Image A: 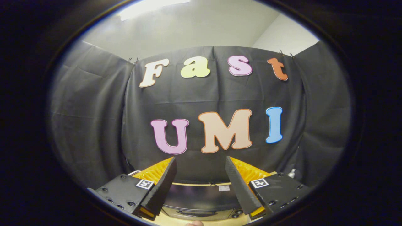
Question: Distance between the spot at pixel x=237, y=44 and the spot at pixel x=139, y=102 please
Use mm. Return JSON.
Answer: {"estimate_mm": 1167}

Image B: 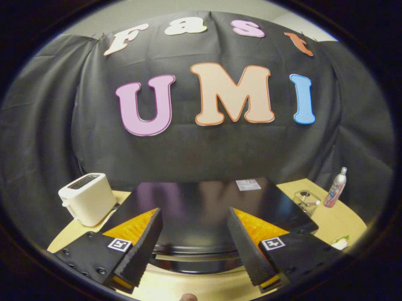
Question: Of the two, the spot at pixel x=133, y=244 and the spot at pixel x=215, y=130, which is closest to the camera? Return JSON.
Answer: {"estimate": "spot at pixel x=133, y=244"}

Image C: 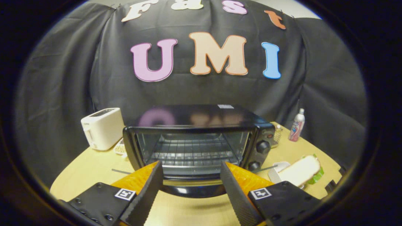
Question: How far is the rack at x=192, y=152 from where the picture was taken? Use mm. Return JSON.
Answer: {"estimate_mm": 354}

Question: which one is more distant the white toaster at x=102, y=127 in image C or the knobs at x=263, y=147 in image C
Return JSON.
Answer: {"estimate": "white toaster"}

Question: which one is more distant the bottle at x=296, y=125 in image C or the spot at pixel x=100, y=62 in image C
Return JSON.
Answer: {"estimate": "spot at pixel x=100, y=62 in image C"}

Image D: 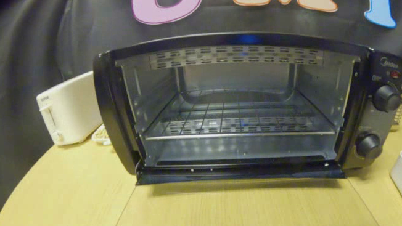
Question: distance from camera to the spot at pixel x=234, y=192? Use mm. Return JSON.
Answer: {"estimate_mm": 220}

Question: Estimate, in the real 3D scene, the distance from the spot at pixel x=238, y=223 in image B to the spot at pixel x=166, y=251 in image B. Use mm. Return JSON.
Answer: {"estimate_mm": 102}

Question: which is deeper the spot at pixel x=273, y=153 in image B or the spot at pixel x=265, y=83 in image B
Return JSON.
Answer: {"estimate": "spot at pixel x=273, y=153 in image B"}

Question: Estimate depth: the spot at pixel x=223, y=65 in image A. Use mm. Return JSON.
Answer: {"estimate_mm": 693}

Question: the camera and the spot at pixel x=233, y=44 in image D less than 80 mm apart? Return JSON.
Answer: {"estimate": false}

